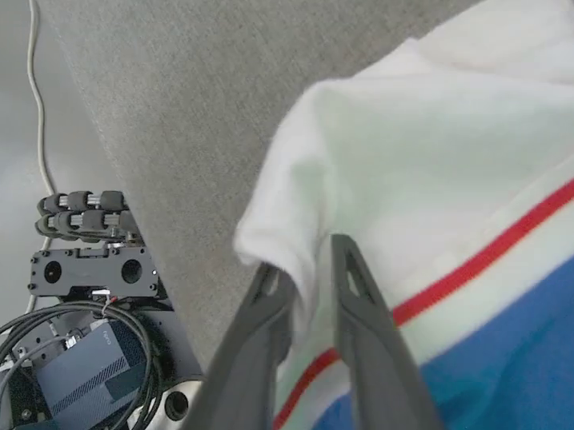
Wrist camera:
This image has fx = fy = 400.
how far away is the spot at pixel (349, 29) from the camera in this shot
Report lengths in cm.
around 12.6 centimeters
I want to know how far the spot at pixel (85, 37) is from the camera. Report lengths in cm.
around 19.5 centimeters
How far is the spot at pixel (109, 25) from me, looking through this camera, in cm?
around 18.5 centimeters
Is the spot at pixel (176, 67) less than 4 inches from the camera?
no
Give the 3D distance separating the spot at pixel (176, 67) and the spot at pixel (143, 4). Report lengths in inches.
around 1.6 inches
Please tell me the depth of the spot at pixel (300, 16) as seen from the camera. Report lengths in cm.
around 13.4 centimeters
